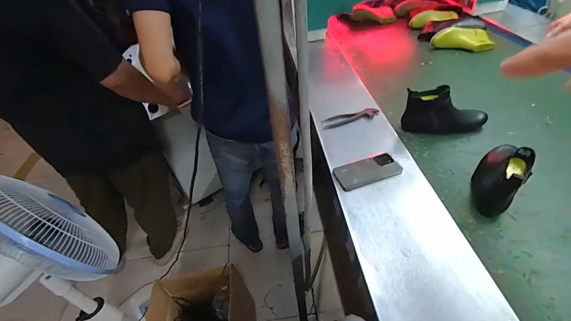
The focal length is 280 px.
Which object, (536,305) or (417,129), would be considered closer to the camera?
(536,305)

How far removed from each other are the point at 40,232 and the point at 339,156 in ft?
2.896

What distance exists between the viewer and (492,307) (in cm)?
50.9

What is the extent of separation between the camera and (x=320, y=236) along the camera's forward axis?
1.543m

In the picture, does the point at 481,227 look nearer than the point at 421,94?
Yes

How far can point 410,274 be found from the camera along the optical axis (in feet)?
1.869

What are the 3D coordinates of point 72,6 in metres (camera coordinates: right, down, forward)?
(-0.486, -0.351, 0.637)

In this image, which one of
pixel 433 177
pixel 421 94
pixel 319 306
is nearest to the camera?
pixel 433 177

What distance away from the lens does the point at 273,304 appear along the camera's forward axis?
1303mm

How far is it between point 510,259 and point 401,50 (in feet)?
3.736

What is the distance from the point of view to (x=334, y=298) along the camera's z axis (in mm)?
1343

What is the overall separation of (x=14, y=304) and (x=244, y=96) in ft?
5.193

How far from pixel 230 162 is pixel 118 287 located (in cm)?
102.9

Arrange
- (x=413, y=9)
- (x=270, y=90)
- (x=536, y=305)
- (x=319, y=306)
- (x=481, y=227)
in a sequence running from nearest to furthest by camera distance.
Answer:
(x=270, y=90)
(x=536, y=305)
(x=481, y=227)
(x=319, y=306)
(x=413, y=9)

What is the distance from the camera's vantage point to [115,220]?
1.274m

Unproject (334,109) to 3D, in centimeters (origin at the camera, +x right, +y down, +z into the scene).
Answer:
(17.0, -17.8, 99.4)

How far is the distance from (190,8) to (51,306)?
165.3 cm

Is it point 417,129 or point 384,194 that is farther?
point 417,129

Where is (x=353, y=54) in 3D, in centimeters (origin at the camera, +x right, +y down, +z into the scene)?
(33.6, -52.5, 140.2)

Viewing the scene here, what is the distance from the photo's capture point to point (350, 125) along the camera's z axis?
0.952 m

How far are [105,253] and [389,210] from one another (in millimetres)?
820

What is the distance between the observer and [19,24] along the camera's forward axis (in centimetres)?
48.9

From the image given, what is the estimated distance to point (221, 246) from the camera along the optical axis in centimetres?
155.9
